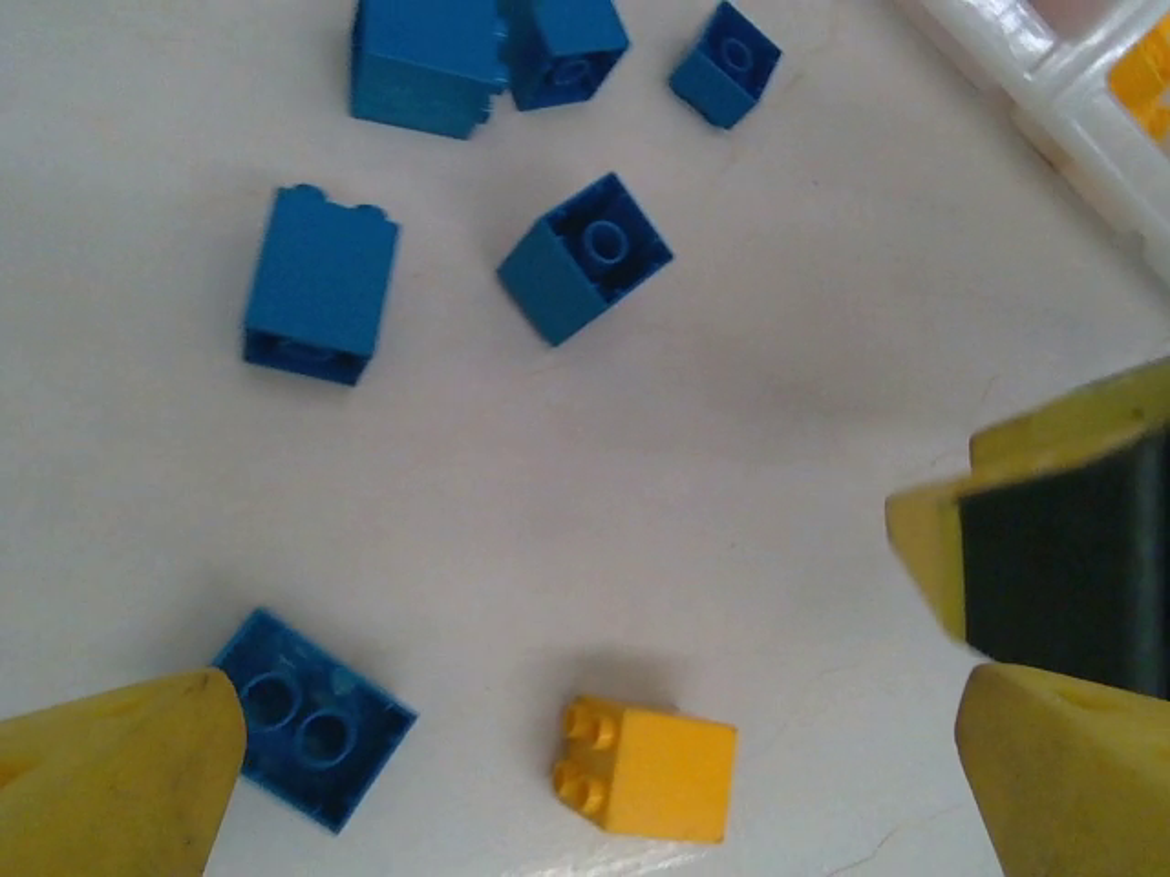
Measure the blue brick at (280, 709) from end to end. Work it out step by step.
Actual size ≈ 4.6 cm
Edges: (214, 664), (376, 775)
Size in pixels = √((376 − 214)² + (775 − 664)²) = 196 px
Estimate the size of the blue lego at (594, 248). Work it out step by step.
Actual size ≈ 4.8 cm
Edges: (517, 304), (643, 213)
Size in pixels = √((643 − 517)² + (304 − 213)²) = 155 px
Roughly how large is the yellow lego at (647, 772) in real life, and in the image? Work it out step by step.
Actual size ≈ 4.8 cm
Edges: (563, 757), (729, 787)
Size in pixels = √((729 − 563)² + (787 − 757)²) = 169 px
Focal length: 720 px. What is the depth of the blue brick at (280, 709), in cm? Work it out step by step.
Depth = focal length × actual size / size in pixels = 720 × 4.6 / 196 = 16.9 cm
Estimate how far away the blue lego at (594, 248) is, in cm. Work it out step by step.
Depth = focal length × actual size / size in pixels = 720 × 4.8 / 155 = 22.3 cm
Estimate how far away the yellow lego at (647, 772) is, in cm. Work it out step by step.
Depth = focal length × actual size / size in pixels = 720 × 4.8 / 169 = 20.4 cm
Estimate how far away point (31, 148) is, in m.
0.183
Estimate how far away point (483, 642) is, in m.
0.210
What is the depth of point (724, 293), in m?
0.274
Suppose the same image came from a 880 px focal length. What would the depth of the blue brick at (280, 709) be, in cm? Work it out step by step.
Depth = focal length × actual size / size in pixels = 880 × 4.6 / 196 = 20.7 cm
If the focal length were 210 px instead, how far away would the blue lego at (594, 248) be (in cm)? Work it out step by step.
Depth = focal length × actual size / size in pixels = 210 × 4.8 / 155 = 6.5 cm
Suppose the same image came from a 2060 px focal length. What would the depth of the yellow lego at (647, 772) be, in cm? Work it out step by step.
Depth = focal length × actual size / size in pixels = 2060 × 4.8 / 169 = 58.5 cm
